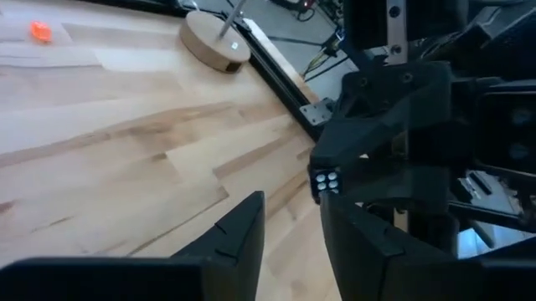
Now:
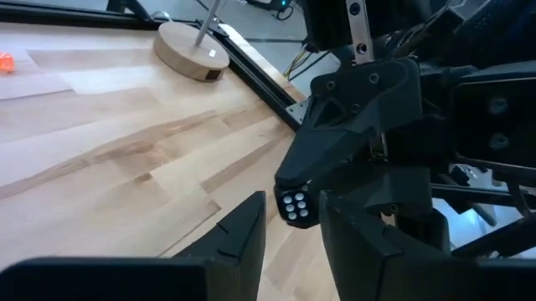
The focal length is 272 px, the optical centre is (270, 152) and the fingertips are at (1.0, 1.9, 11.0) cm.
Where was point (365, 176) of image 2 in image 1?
[386, 170]
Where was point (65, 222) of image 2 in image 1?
[85, 189]
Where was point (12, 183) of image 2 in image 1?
[41, 146]
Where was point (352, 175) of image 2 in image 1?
[372, 168]
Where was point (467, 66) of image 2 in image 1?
[494, 77]
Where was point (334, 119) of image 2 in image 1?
[362, 114]
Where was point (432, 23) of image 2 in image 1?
[459, 37]
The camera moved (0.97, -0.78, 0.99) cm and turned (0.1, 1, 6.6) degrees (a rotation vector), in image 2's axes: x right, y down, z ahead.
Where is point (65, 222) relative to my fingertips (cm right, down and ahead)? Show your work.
In image 1: (85, 189)
Lens distortion: small
Corrected for the turn = (85, 189) rotated by (-0.1, -1, -6.6) degrees = (84, 211)
Disparity in x = 84 - 65 = 19 px
Pixels from centre = 84 - 270 = -186 px
Depth = (focal length × move right - pixels from centre × move ahead) / disparity = (272 × 0.97 - (-186) × 0.99) / 19 = (263.84 - (-184.14)) / 19 = 447.98 / 19 = 23.6 cm
Right of the camera ≈ -18.0 cm
Down from the camera ≈ 6.2 cm
From the fingertips = (right, down, depth) - fingertips = (-18.0, 6.2, 23.6) - (1.0, 1.9, 11.0) = (-19.0, 4.3, 12.6) cm
If I closed now, would that point be between the fingertips? no
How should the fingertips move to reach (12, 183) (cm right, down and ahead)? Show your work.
In image 1: (41, 146)
Lens distortion: small
Corrected for the turn = (41, 146) rotated by (-0.1, -1, -6.6) degrees = (34, 173)
Disparity in x = 34 - 12 = 22 px
Pixels from centre = 34 - 270 = -236 px
Depth = (focal length × move right - pixels from centre × move ahead) / disparity = (272 × 0.97 - (-236) × 0.99) / 22 = (263.84 - (-233.64)) / 22 = 497.48 / 22 = 22.6 cm
Right of the camera ≈ -21.7 cm
Down from the camera ≈ 2.6 cm
From the fingertips = (right, down, depth) - fingertips = (-21.7, 2.6, 22.6) - (1.0, 1.9, 11.0) = (-22.7, 0.7, 11.6) cm
If I closed now, would that point be between the fingertips? no
